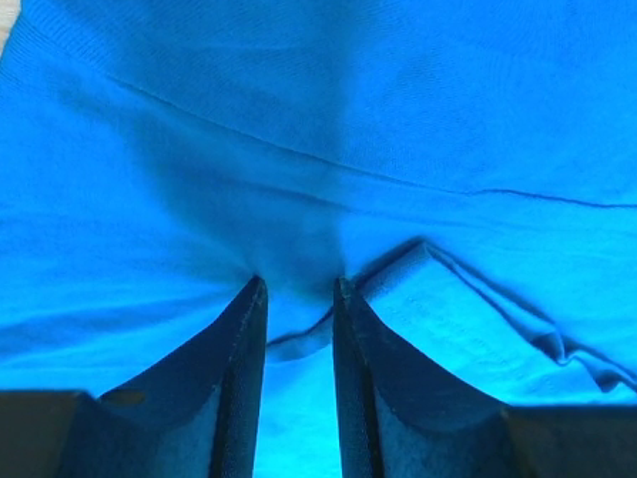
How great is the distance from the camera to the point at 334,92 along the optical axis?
0.333ft

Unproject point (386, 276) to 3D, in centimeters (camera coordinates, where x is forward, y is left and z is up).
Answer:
(14.7, -1.8, -1.0)

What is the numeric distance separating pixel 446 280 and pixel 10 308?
11.4 centimetres

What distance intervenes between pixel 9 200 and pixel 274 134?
0.185 feet

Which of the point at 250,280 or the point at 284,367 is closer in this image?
the point at 250,280

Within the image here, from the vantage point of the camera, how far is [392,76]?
3.95 inches

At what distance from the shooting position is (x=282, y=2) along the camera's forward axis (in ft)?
0.285

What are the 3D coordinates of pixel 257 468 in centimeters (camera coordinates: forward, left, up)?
(25.2, 2.8, -10.3)

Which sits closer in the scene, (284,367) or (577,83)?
(577,83)

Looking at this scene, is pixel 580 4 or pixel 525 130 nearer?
pixel 580 4

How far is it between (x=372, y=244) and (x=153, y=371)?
6.9 centimetres

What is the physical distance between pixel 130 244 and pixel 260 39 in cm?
6.0

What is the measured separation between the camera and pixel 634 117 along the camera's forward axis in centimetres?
11.5

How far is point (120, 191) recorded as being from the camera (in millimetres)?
114

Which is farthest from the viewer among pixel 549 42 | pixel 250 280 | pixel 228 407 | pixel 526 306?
pixel 526 306

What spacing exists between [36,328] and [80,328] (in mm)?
12

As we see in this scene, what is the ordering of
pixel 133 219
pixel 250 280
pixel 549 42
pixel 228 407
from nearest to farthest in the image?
pixel 228 407
pixel 549 42
pixel 133 219
pixel 250 280

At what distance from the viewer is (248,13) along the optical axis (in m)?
0.088

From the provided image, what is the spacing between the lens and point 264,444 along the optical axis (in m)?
0.231

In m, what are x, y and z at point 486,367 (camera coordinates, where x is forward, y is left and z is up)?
(0.195, -0.058, -0.044)

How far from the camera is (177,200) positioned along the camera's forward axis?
0.118 m

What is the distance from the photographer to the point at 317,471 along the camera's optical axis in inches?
10.34
